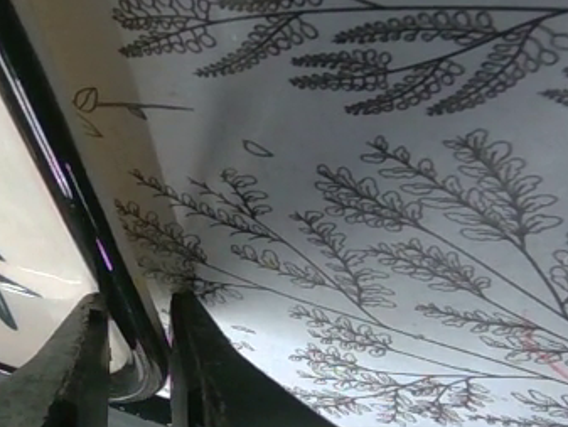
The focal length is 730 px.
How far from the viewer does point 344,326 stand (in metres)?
0.137

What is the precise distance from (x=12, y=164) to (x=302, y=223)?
0.161 ft

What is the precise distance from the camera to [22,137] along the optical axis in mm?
99

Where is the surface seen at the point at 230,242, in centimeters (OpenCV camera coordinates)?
(-1.0, 0.5, 12.3)

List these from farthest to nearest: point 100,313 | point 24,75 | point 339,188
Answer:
point 100,313 > point 339,188 > point 24,75

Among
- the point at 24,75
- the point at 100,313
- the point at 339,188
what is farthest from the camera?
the point at 100,313

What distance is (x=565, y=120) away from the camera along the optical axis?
83 millimetres

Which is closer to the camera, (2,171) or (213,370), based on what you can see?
(213,370)

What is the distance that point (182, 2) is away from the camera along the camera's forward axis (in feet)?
0.269

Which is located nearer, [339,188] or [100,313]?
[339,188]

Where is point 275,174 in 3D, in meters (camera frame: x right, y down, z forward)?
(-0.002, -0.005, 0.104)

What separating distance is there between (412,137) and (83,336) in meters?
0.057

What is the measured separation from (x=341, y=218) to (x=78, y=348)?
0.140ft

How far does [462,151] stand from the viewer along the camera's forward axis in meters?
0.090

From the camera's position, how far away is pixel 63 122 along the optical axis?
89 mm

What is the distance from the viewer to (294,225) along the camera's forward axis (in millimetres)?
114

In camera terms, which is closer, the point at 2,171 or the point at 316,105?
the point at 316,105

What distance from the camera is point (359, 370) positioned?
0.491 ft

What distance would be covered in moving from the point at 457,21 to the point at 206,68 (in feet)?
0.098

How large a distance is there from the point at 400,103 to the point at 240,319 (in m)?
0.073

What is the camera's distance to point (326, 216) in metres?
0.109

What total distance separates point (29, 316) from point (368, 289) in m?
0.091

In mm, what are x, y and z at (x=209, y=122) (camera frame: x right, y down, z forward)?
(-10, -12, 98)
